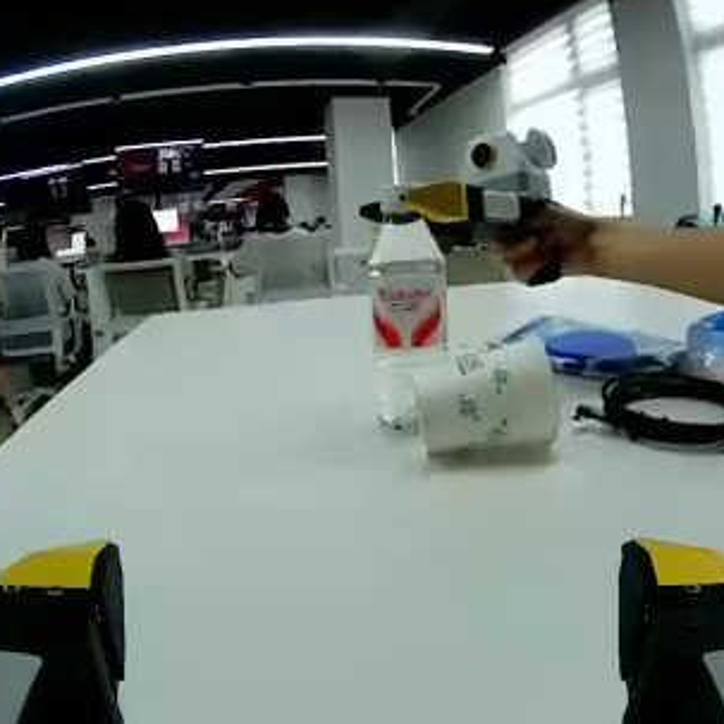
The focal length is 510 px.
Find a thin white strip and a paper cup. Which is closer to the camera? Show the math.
Thin white strip: at (240, 41), depth ≈ 401.1 cm
Paper cup: at (483, 397), depth ≈ 30.7 cm
Compare the depths: 30.7 < 401.1
Closer: paper cup
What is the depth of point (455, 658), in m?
0.152
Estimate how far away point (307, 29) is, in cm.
423.6
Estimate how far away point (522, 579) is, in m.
0.196
